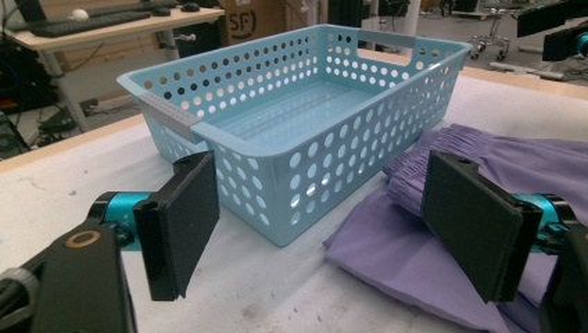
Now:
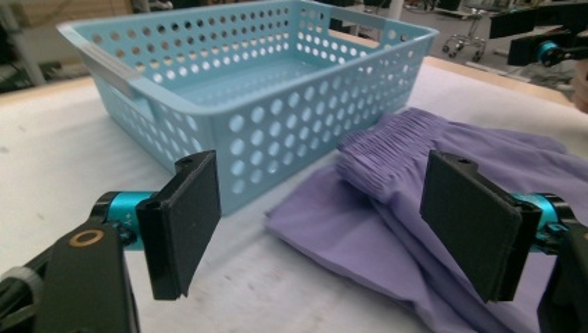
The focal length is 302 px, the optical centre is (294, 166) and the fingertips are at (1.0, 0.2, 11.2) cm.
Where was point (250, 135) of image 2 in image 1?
[306, 169]
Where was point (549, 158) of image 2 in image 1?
out of view
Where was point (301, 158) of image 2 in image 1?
[349, 184]
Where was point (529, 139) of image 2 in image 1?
[583, 148]
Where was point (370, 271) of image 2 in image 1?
[439, 298]
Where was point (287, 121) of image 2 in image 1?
[338, 151]
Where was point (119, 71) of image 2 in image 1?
[181, 118]
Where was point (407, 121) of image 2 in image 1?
[451, 139]
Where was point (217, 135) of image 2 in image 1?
[278, 173]
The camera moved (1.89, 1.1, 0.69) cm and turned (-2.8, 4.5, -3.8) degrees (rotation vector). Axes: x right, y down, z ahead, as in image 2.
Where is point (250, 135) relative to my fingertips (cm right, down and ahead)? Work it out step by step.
Match in image 1: (306, 169)
Lens distortion: small
Corrected for the turn = (306, 169) rotated by (2.8, -4.5, 3.8) degrees = (283, 154)
Disparity in x = 283 − 250 = 33 px
Pixels from centre = 283 − 294 = -11 px
Depth = (focal length × move right − pixels from centre × move ahead) ÷ disparity = (302 × 1.89 − (-11) × 0.69) ÷ 33 = (570.78 − (-7.59)) ÷ 33 = 578.37 ÷ 33 = 17.5 cm
Right of the camera = (x − centre x) × depth ÷ focal length = (250 − 294) × 17.5 ÷ 302 = -2.5 cm
Down from the camera = (y − centre y) × depth ÷ focal length = (135 − 166) × 17.5 ÷ 302 = -1.8 cm
Offset = (right, down, depth) − fingertips = (-2.5, -1.8, 17.5) − (1.0, 0.2, 11.2) = (-3.5, -2.0, 6.3) cm
Between the fingers? no
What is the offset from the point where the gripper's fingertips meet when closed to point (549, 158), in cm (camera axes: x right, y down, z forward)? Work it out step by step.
Match in image 1: out of view, so can't triangulate
Depth by eye ≈ 23.6 cm
Right of the camera ≈ 20.2 cm
Down from the camera ≈ -0.6 cm
Offset = (right, down, depth) − fingertips = (20.2, -0.6, 23.6) − (1.0, 0.2, 11.2) = (19.2, -0.8, 12.4) cm
Between the fingers? no
